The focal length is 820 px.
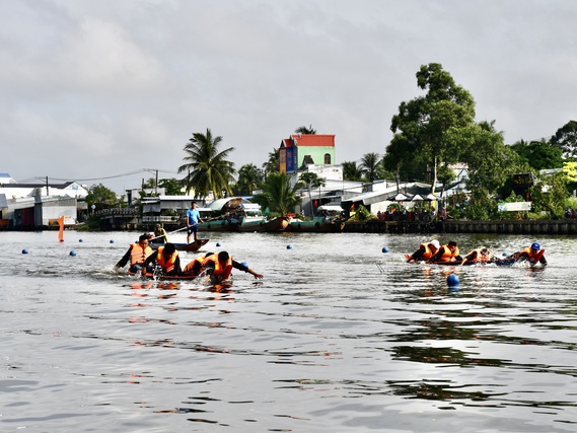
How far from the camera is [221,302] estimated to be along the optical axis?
66.2ft

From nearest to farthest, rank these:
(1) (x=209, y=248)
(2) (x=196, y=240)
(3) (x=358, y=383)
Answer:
(3) (x=358, y=383)
(2) (x=196, y=240)
(1) (x=209, y=248)

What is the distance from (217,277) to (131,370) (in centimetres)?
1460

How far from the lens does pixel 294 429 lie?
26.6ft

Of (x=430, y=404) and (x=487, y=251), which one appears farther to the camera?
(x=487, y=251)

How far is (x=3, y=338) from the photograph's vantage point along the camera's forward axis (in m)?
14.3

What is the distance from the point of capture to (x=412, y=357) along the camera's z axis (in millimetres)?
12006

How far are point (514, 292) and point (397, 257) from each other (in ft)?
60.9

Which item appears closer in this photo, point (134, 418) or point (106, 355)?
point (134, 418)

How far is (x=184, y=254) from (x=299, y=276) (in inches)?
593

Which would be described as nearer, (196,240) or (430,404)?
(430,404)

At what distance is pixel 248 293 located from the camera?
74.2ft

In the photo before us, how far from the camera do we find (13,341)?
13.9 m

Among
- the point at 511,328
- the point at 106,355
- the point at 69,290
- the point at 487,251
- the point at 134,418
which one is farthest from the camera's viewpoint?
the point at 487,251

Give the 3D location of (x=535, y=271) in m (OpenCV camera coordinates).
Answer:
(9.02, 2.00, 29.94)

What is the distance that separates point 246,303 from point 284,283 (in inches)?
246

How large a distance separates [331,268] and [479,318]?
16715 millimetres

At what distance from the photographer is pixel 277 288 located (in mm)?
24341

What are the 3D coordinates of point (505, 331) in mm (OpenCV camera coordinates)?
(3923, 2072, 14844)

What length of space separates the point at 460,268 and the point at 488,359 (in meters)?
20.1

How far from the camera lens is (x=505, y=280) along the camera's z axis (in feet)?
86.0

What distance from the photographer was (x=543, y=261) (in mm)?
31358

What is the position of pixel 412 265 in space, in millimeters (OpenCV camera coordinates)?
(5220, 2055, 34585)
